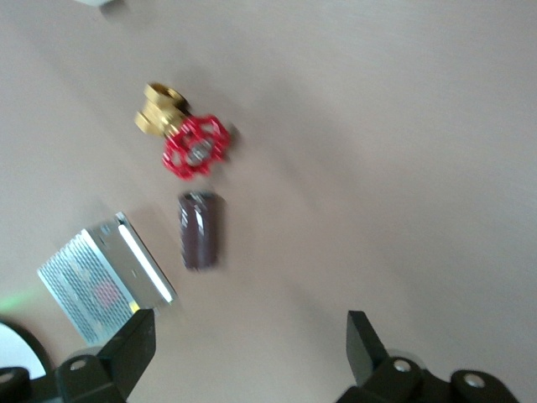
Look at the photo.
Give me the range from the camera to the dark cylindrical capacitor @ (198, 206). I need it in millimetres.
Approx. 258 mm
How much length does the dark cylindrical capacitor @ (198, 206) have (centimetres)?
Approx. 6.4 cm
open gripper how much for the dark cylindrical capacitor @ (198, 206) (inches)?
Approx. 1.2 in
